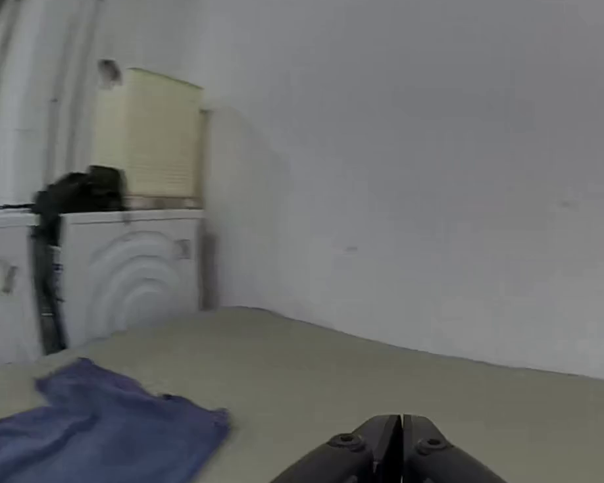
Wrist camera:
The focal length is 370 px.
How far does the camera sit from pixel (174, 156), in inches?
roughly 54.2 in
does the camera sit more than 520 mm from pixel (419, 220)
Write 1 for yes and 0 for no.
1
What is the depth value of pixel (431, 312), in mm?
roughly 1034 mm
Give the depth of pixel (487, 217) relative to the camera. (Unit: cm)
roughly 93.5 cm
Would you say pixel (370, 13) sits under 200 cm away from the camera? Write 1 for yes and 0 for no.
1
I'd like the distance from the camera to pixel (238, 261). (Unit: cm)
roughly 145.5 cm
